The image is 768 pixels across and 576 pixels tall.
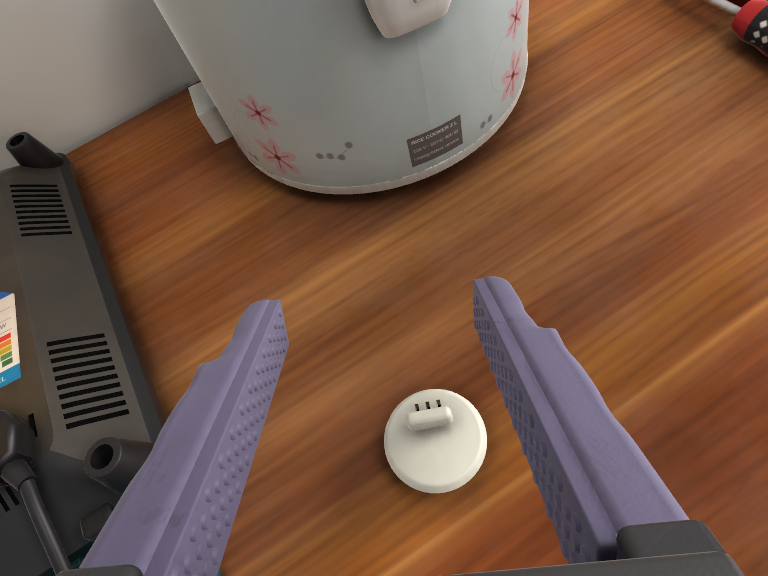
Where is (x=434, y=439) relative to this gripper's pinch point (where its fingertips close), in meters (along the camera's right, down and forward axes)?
(0.024, 0.058, 0.058)

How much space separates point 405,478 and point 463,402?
42 mm

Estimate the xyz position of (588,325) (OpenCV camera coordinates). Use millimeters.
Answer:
(104, 19, 264)

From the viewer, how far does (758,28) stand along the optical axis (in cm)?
31.9

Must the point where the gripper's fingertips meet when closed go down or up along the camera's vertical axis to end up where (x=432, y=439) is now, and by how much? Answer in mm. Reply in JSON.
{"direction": "down", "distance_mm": 58}

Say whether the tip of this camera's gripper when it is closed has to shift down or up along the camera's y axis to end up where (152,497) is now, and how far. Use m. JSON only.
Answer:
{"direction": "down", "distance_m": 0.028}

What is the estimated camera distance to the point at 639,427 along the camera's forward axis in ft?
0.771

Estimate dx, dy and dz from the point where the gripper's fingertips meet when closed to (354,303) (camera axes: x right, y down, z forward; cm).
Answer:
(-1.5, 0.1, 13.0)

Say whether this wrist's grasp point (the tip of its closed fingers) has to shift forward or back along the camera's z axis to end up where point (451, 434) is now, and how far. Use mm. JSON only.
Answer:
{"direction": "forward", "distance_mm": 58}

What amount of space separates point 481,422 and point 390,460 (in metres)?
0.044

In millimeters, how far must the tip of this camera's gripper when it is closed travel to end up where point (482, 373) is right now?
113

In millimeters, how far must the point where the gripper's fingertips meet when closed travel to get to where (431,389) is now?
88

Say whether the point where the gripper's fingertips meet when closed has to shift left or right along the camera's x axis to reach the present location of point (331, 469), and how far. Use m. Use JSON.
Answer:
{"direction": "left", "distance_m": 0.024}

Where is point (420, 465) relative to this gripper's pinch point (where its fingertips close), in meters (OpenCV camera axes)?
(0.017, 0.069, 0.055)

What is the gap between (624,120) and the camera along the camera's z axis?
32.8 cm

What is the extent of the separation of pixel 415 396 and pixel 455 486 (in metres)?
0.043

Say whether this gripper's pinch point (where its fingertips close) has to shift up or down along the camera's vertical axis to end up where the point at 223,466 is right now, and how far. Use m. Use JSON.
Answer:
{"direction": "down", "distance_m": 0.026}

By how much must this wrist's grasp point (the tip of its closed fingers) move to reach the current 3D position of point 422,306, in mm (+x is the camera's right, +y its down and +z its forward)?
(23, 2, 121)

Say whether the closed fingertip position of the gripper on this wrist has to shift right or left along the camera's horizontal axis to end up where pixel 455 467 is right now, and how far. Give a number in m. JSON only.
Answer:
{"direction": "right", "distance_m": 0.032}

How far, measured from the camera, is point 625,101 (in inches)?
13.21
